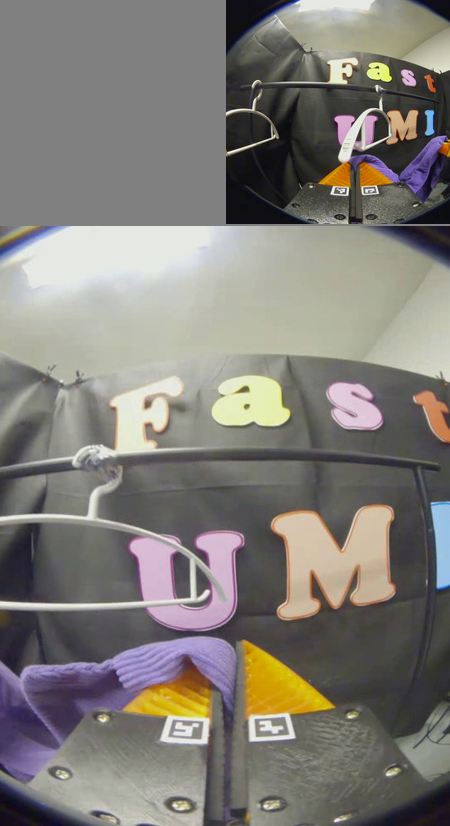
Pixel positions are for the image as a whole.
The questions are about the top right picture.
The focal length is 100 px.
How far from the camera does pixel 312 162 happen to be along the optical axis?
615mm

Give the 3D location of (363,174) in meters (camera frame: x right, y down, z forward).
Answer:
(0.026, 0.083, 0.092)

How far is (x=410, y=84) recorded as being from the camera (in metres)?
0.71

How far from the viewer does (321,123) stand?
67.4cm

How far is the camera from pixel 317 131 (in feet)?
2.17

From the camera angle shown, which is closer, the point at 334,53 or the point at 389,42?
the point at 334,53

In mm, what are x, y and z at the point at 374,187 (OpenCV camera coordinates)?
(27, 73, 57)

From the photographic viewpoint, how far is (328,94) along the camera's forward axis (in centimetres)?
71.4

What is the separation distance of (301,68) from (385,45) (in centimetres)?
190.3

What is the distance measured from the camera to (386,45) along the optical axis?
1471 millimetres

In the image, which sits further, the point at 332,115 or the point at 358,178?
the point at 332,115

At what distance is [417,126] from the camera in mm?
635

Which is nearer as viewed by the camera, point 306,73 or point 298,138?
point 298,138

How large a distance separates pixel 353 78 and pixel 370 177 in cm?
75.7

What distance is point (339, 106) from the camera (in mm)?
695

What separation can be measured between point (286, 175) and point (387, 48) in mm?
2756

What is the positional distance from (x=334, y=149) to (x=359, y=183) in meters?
0.61

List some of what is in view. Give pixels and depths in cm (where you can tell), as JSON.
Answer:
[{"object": "black clothes rail", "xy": [330, 85], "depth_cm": 24.6}, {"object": "purple cloth", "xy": [423, 164]}]
